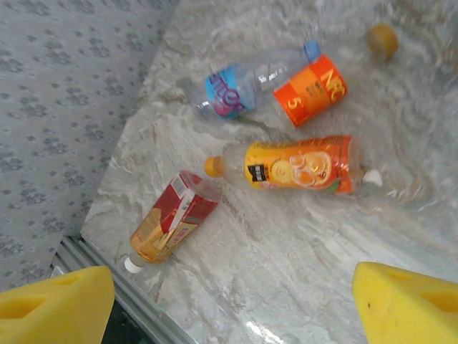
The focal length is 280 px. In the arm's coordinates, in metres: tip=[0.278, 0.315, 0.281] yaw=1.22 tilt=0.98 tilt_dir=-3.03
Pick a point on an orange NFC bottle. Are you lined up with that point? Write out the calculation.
Orange NFC bottle: at (311, 90)
Where the gripper would land if lowered vertically: (370, 281)
Offset right in the image ≈ -0.011 m
Offset up in the image ≈ 0.211 m
Image right, in the arm's axes = (cos(yaw), sin(yaw)) = (cos(1.22), sin(1.22)) = (0.344, 0.939)
Image up, in the arm's axes = (-sin(yaw), cos(yaw)) = (-0.939, 0.344)
Move = offset right × image right + offset up × image up = -0.011 × (0.344, 0.939) + 0.211 × (-0.939, 0.344) = (-0.202, 0.062) m
Target = tip + move = (0.278, 0.315) + (-0.202, 0.062) = (0.076, 0.377) m
Length of the move = √((-0.202)² + 0.062²) = 0.211 m
Lined up (within 0.02 m)? 0.211 ≥ 0.02, so no
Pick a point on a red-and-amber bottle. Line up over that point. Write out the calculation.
Red-and-amber bottle: at (172, 218)
Where the gripper would land if lowered vertically: (370, 281)
Offset right in the image ≈ -0.228 m
Offset up in the image ≈ 0.089 m
Image right, in the arm's axes = (cos(yaw), sin(yaw)) = (cos(1.22), sin(1.22)) = (0.344, 0.939)
Image up, in the arm's axes = (-sin(yaw), cos(yaw)) = (-0.939, 0.344)
Move = offset right × image right + offset up × image up = -0.228 × (0.344, 0.939) + 0.089 × (-0.939, 0.344) = (-0.162, -0.183) m
Target = tip + move = (0.278, 0.315) + (-0.162, -0.183) = (0.116, 0.132) m
Length of the move = √((-0.162)² + (-0.183)²) = 0.244 m
Lined up before the move (within 0.02 m)? 0.244 ≥ 0.02, so no
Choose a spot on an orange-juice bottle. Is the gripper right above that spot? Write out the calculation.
Orange-juice bottle: at (300, 164)
Where the gripper would land if lowered vertically: (370, 281)
Offset right in the image ≈ -0.036 m
Offset up in the image ≈ 0.121 m
Image right, in the arm's axes = (cos(yaw), sin(yaw)) = (cos(1.22), sin(1.22)) = (0.344, 0.939)
Image up, in the arm's axes = (-sin(yaw), cos(yaw)) = (-0.939, 0.344)
Move = offset right × image right + offset up × image up = -0.036 × (0.344, 0.939) + 0.121 × (-0.939, 0.344) = (-0.126, 0.008) m
Target = tip + move = (0.278, 0.315) + (-0.126, 0.008) = (0.152, 0.323) m
Length of the move = √((-0.126)² + 0.008²) = 0.126 m
Lined up (within 0.02 m)? 0.126 ≥ 0.02, so no
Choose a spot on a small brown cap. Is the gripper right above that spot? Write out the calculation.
Small brown cap: at (381, 39)
Where the gripper would land if lowered vertically: (370, 281)
Offset right in the image ≈ 0.071 m
Offset up in the image ≈ 0.257 m
Image right, in the arm's axes = (cos(yaw), sin(yaw)) = (cos(1.22), sin(1.22)) = (0.344, 0.939)
Image up, in the arm's axes = (-sin(yaw), cos(yaw)) = (-0.939, 0.344)
Move = offset right × image right + offset up × image up = 0.071 × (0.344, 0.939) + 0.257 × (-0.939, 0.344) = (-0.217, 0.155) m
Target = tip + move = (0.278, 0.315) + (-0.217, 0.155) = (0.061, 0.470) m
Length of the move = √((-0.217)² + 0.155²) = 0.267 m
Lined up (within 0.02 m)? 0.267 ≥ 0.02, so no
